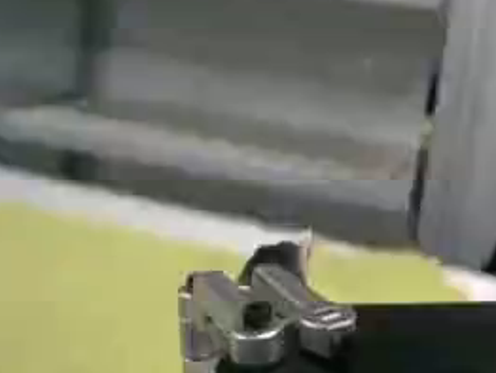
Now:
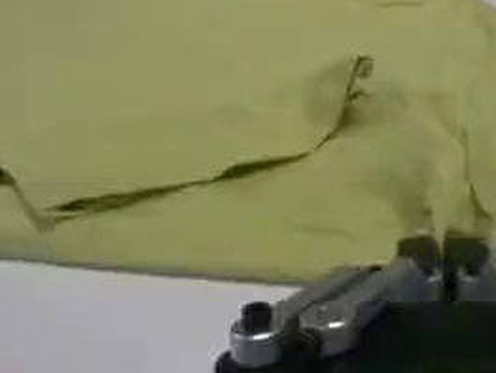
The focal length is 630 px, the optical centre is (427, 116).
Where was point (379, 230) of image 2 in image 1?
out of view
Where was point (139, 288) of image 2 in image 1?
out of view
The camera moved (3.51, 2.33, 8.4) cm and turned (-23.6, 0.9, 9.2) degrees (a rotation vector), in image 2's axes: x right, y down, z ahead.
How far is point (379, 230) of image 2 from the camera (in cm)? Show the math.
In image 1: out of view, so can't triangulate
Estimated depth: about 24.3 cm
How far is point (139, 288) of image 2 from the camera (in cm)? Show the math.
In image 1: out of view, so can't triangulate
Estimated depth: about 21.7 cm
